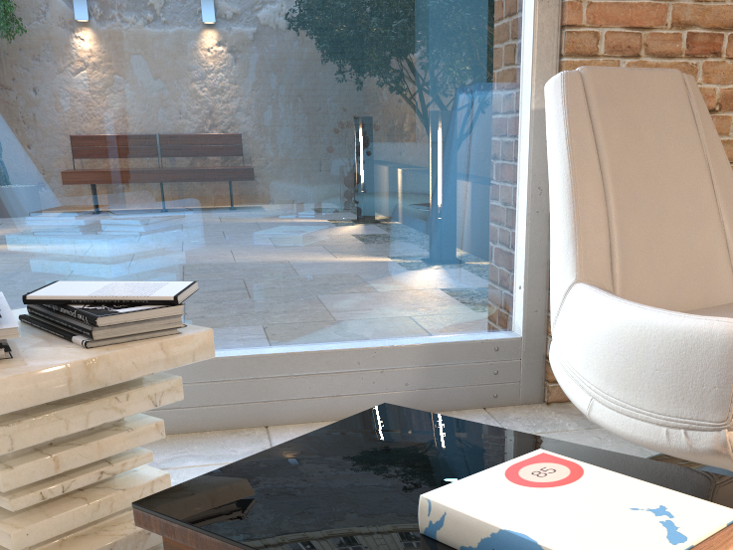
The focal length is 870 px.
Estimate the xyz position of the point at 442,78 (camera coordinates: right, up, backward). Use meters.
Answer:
(0.22, 0.55, -2.66)

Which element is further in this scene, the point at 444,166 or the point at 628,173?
the point at 444,166

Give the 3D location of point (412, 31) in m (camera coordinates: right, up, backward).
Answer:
(0.13, 0.66, -2.62)

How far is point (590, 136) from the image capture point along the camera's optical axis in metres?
2.20

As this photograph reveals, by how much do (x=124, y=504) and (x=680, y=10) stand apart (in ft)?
6.81

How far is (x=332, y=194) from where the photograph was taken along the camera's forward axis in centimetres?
264

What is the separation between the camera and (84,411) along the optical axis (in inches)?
59.8

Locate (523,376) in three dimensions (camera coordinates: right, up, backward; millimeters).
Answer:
(507, -321, -2776)

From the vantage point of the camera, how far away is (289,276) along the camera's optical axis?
8.71 feet

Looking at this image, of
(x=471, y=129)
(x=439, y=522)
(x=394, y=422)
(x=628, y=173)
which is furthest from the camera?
(x=471, y=129)

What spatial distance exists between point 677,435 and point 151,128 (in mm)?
1653

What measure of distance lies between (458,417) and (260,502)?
59.9 inches

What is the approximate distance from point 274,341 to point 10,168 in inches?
32.9

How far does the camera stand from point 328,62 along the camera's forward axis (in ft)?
8.50

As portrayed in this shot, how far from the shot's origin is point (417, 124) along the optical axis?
2.66m

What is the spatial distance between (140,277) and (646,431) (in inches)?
60.8

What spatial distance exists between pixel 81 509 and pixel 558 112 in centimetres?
145

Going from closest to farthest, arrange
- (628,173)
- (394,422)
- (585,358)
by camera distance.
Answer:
(394,422)
(585,358)
(628,173)

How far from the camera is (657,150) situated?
229 centimetres

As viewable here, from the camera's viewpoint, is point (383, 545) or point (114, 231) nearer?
point (383, 545)

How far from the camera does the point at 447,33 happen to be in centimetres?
264

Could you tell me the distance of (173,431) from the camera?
2589 mm

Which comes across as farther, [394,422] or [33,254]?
[33,254]
